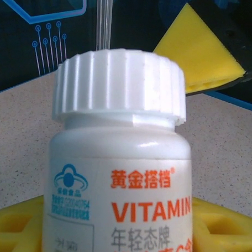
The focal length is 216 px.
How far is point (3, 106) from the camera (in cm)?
50.1
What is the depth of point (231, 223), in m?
0.063
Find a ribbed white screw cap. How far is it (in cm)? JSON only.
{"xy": [118, 87], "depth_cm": 5.0}
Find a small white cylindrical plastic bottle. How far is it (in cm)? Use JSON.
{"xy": [121, 159], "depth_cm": 4.5}
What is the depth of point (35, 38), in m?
0.600
